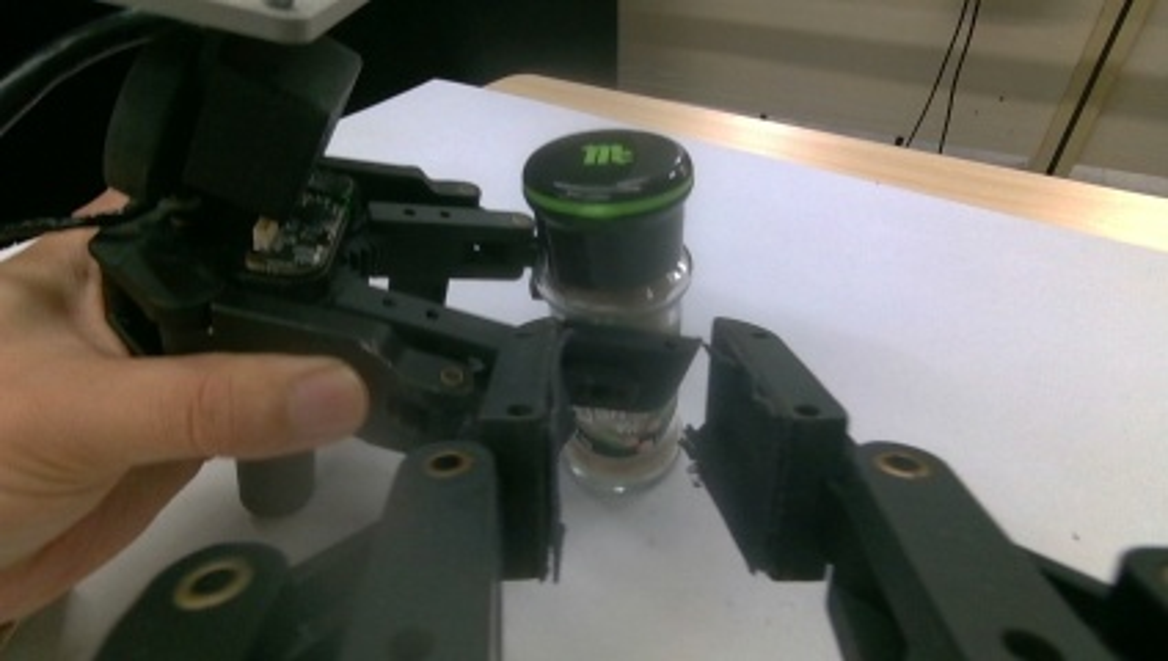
1. the black lid broader than 0.073 m
Reply YES or NO.
NO
2. depth from camera for the black lid
Tell me briefly.
Depth: 0.136 m.
